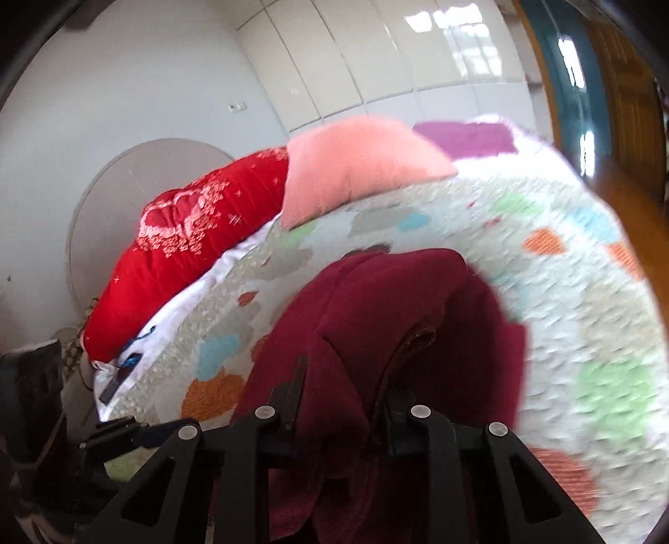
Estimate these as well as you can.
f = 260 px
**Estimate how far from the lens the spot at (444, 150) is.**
Roughly 59cm from the viewpoint.

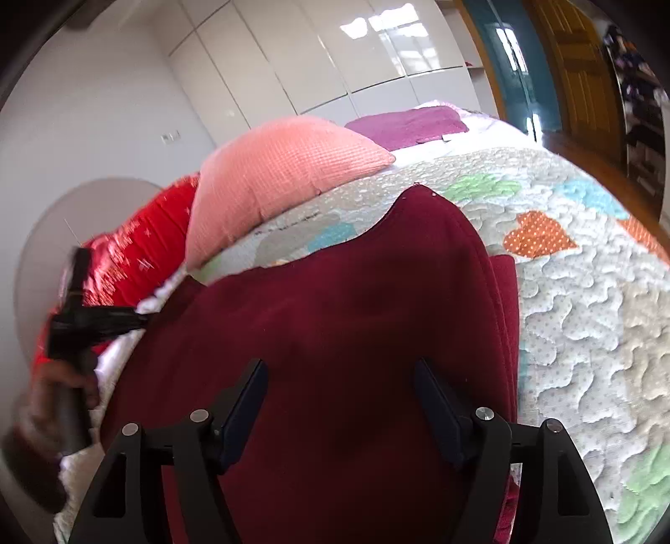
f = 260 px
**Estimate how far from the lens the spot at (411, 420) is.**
Roughly 10cm from the viewpoint.

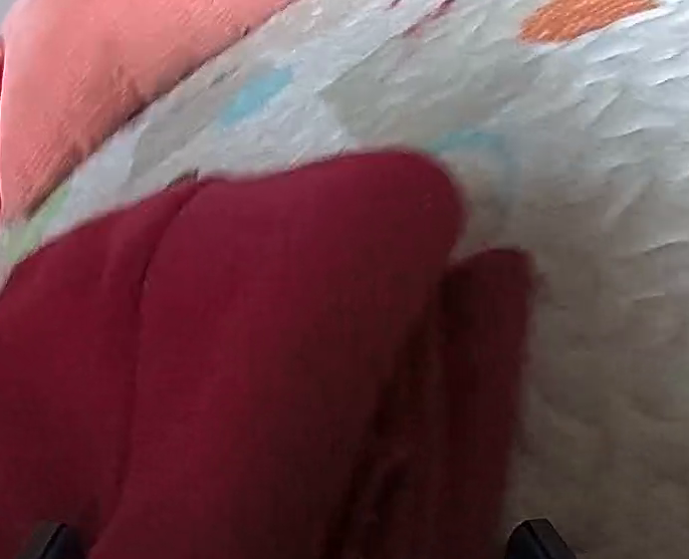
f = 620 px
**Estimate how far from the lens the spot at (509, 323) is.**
Roughly 13cm from the viewpoint.

